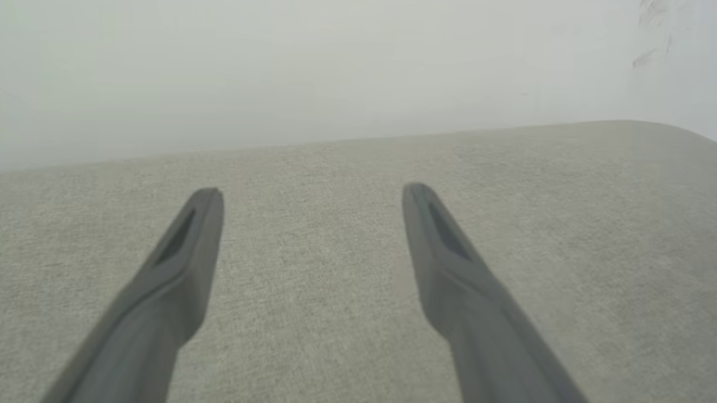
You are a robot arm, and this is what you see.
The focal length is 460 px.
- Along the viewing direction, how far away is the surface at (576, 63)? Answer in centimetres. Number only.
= 69.2
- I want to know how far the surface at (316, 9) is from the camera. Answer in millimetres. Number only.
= 497
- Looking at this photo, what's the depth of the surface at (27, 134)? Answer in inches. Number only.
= 17.8
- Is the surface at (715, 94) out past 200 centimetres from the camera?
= No
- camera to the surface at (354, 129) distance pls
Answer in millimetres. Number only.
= 602
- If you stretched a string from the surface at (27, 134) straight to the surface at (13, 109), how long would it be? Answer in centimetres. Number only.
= 2.9
